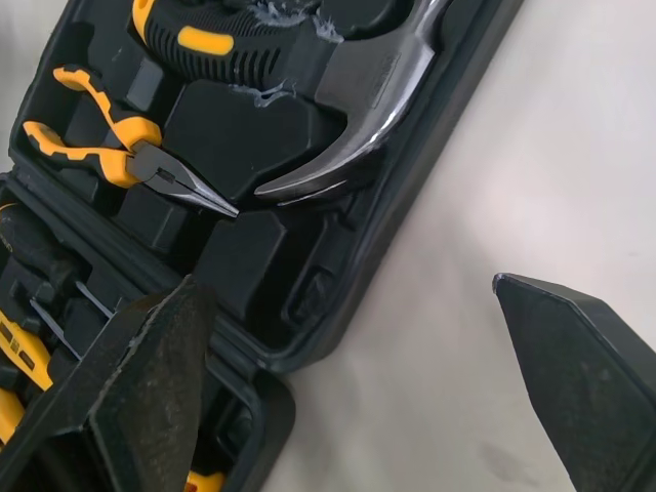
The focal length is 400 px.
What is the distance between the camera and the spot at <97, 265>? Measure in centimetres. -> About 18.8 cm.
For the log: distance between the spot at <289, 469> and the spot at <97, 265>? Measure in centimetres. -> About 12.6 cm.
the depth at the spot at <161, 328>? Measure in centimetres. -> About 6.8 cm.
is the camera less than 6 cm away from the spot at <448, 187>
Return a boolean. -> False
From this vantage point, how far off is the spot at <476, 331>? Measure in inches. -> About 4.8 in.
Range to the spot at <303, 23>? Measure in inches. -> About 5.9 in.
